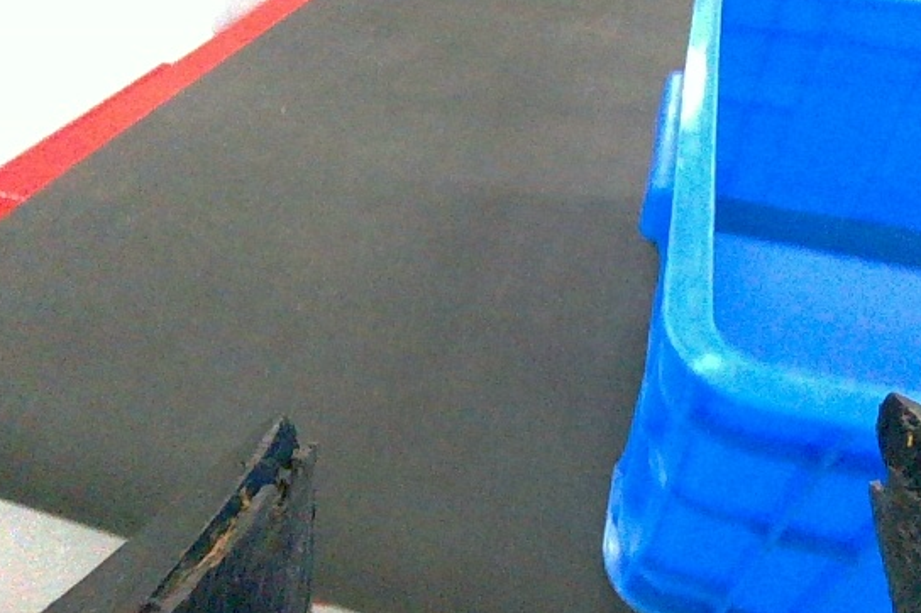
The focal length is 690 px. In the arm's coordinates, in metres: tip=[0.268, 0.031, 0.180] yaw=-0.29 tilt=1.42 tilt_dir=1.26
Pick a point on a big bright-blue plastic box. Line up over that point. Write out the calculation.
Big bright-blue plastic box: pixel (849, 281)
Going straight down, the gripper lands: below the picture
Error right in the picture ≈ 0.222 m
Error up in the picture ≈ 0.283 m
Picture right, in the arm's axes = (cos(yaw), sin(yaw)) = (cos(-0.29), sin(-0.29)) = (0.958, -0.286)
Picture up, in the arm's axes = (-sin(yaw), cos(yaw)) = (0.286, 0.958)
Move = error right × picture right + error up × picture up = 0.222 × (0.958, -0.286) + 0.283 × (0.286, 0.958) = (0.294, 0.208) m
Target = tip + move = (0.268, 0.031) + (0.294, 0.208) = (0.562, 0.239) m
Distance to move = √(0.294² + 0.208²) = 0.360 m
Lined up before the move (within 0.02 m)? 0.360 ≥ 0.02, so no
